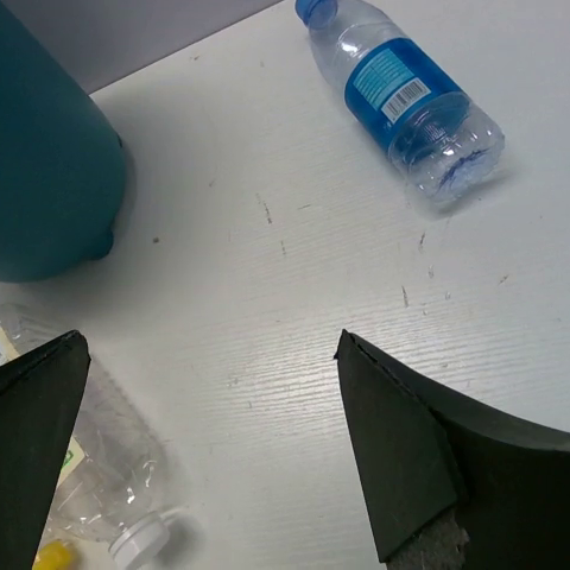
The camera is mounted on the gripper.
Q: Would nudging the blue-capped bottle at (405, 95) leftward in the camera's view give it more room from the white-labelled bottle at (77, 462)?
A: No.
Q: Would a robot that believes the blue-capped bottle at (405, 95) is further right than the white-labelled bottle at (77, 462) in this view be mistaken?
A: No.
